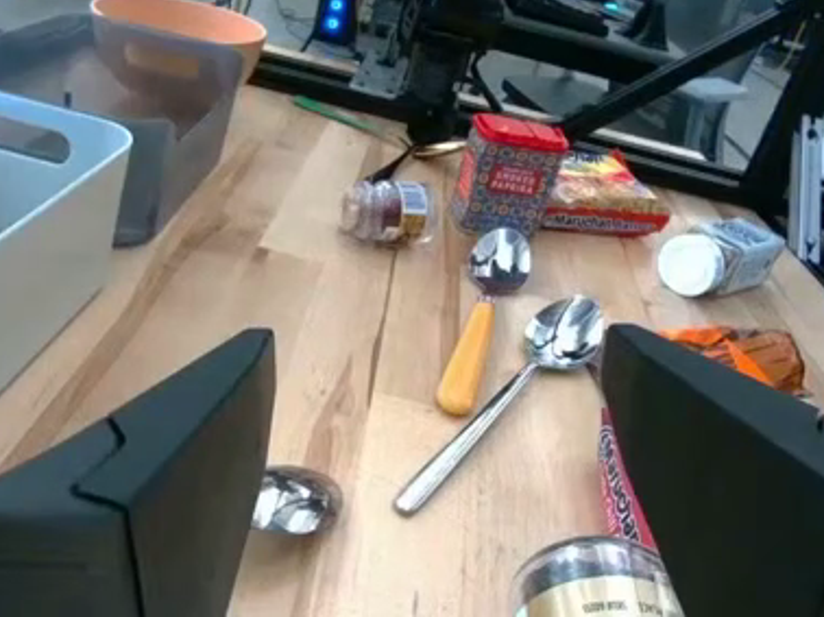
- Determine if the end effector, advanced 80 centimetres along its pointing direction, would still be short of the red box seen at (515, 173).
= nope
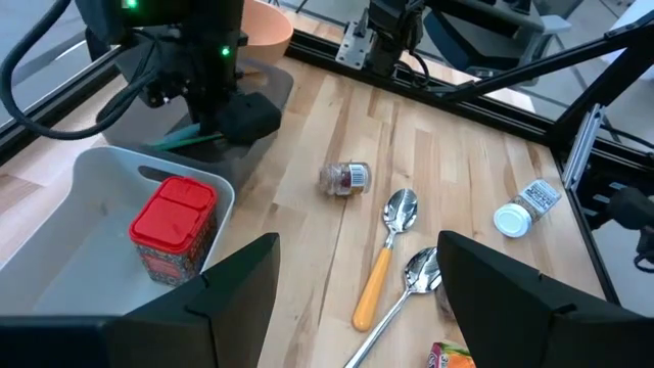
- Determine if the end effector, advanced 29 centimetres along its pointing direction, would still be short of the dark grey bin seen at (250, 76).
= yep
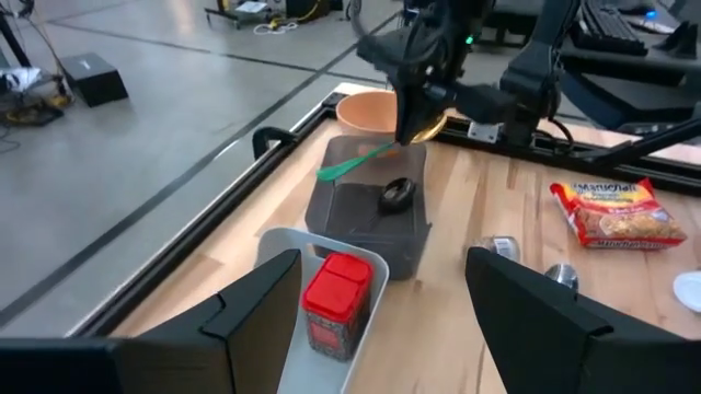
- Determine if the end effector, advanced 30 centimetres along its pointing direction, would still be short of the red box seen at (335, 303).
= nope
